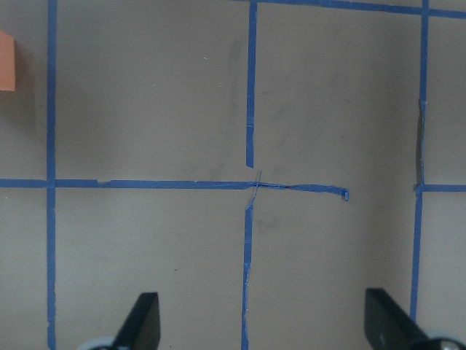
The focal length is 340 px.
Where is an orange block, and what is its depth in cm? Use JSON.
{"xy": [7, 41], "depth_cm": 38.6}
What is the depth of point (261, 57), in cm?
43.1
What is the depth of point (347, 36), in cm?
44.2
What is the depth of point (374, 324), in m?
0.135
